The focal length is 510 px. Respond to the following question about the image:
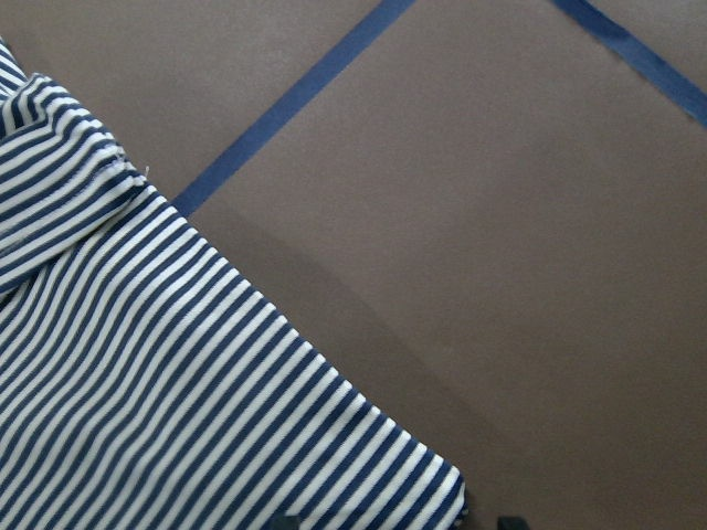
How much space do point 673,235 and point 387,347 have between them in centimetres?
10.9

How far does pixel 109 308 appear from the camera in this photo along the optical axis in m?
0.185

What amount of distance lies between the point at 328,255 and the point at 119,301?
7.8cm

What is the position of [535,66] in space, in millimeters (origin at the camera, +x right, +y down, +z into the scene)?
(69, -76, 197)

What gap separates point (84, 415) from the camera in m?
0.186

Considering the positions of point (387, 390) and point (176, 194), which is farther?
point (176, 194)

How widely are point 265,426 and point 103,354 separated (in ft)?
0.222

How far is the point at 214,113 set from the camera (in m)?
0.212

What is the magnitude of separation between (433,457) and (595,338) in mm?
70

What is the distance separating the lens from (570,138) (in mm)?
191

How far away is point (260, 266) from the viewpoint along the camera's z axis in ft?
0.654

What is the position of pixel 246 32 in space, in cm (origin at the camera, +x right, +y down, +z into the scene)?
(-4.6, -9.8, 21.6)

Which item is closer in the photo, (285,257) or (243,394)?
(243,394)

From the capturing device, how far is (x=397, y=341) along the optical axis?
0.616 ft

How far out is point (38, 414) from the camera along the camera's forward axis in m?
0.188

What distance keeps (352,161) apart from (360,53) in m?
0.046

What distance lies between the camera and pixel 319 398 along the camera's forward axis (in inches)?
6.78

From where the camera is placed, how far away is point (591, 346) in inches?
7.03

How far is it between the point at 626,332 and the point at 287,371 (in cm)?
11.8

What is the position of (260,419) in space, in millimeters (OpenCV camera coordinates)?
(-32, 53, 172)
